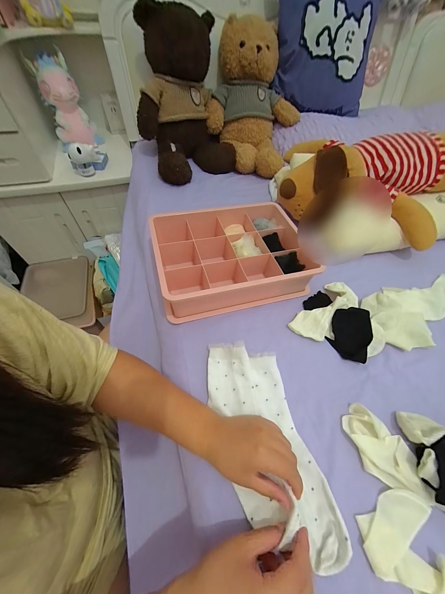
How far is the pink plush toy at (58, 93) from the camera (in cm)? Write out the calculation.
Edge pixels: (41, 53), (84, 144)
True size ≈ 32.6 cm
Size in the image = √((84 - 41)² + (144 - 53)²) = 101 px
Focal length ≈ 220 px
Depth = focal length · true size / size in the image = 220 · 32.6 / 101 = 71.0 cm
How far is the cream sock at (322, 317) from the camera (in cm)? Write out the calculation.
Edge pixels: (350, 289), (303, 337)
True size ≈ 12.8 cm
Size in the image = √((350 - 303)² + (337 - 289)²) = 67 px
Depth = focal length · true size / size in the image = 220 · 12.8 / 67 = 42.0 cm
